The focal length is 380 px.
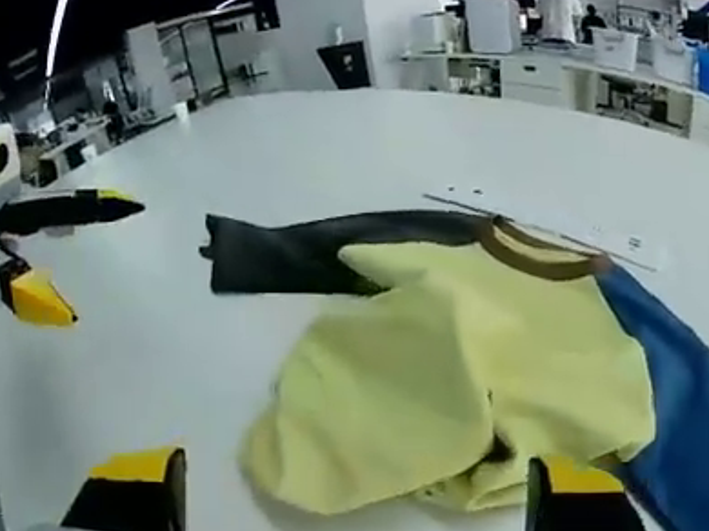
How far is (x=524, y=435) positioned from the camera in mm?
160

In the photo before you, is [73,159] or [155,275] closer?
[155,275]

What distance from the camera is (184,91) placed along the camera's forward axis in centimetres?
547.5

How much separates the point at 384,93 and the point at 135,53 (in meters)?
5.805

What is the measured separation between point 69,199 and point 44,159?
460.4 cm

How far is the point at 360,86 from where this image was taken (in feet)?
8.176

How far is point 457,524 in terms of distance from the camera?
0.158 m

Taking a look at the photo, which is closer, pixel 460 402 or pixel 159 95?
pixel 460 402

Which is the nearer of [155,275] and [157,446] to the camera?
[157,446]

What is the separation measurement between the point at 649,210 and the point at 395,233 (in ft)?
1.086

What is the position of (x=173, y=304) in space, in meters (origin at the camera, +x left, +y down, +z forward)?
(0.184, 0.039, 0.358)

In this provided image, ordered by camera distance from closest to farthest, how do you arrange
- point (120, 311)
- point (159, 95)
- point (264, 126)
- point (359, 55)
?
1. point (120, 311)
2. point (264, 126)
3. point (359, 55)
4. point (159, 95)

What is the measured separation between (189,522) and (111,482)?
5.61 inches

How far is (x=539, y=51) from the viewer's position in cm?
198.6

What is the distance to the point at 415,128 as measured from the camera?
2.389 ft

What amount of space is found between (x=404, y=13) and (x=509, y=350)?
3024 millimetres

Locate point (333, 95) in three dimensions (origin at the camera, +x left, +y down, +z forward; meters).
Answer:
(0.070, -0.581, 1.216)

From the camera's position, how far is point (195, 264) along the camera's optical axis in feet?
1.361

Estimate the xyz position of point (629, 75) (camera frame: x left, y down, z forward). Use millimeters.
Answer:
(-1406, -990, 1408)

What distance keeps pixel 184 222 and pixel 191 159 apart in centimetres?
38.9

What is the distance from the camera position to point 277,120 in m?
1.006

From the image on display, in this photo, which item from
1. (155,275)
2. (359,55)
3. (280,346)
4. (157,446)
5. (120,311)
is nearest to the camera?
(157,446)

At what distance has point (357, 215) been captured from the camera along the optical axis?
1.389 ft
